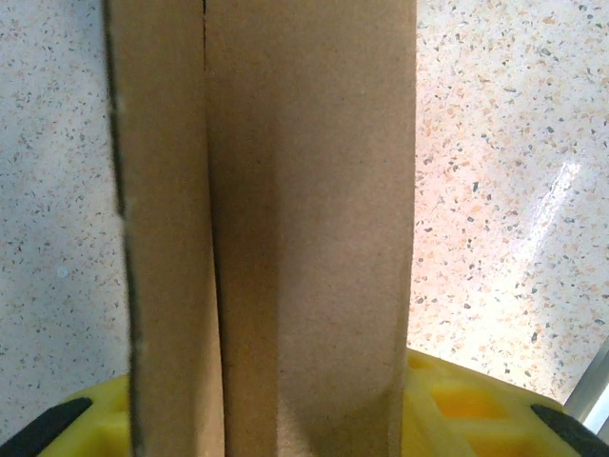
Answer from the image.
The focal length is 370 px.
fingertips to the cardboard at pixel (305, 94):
6 centimeters
